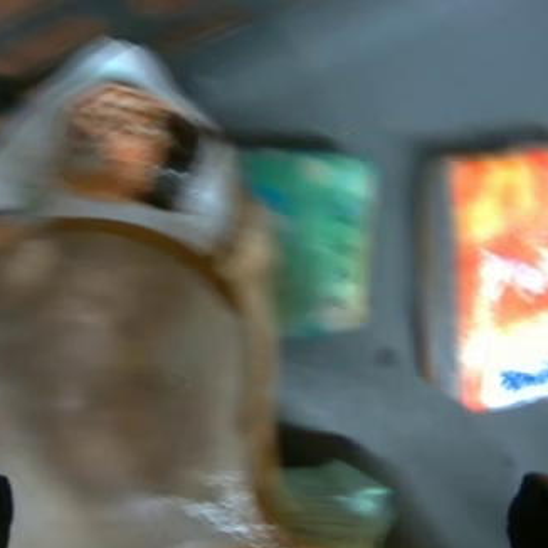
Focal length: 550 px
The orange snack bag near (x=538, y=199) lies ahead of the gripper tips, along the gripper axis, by 0.083m.
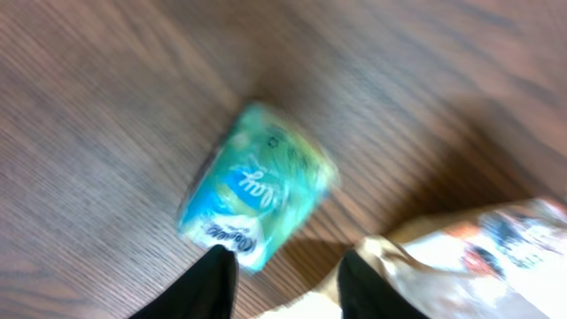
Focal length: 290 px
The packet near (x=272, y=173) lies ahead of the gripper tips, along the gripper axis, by 0.042m.
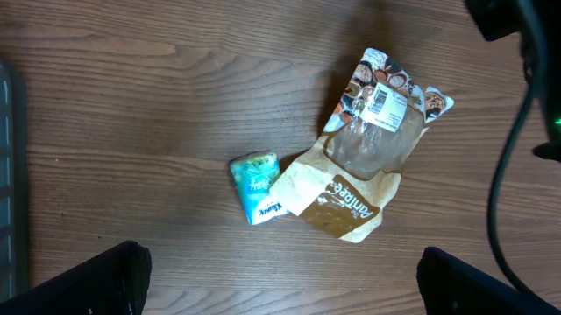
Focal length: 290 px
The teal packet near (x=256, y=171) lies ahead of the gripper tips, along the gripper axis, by 0.201m.
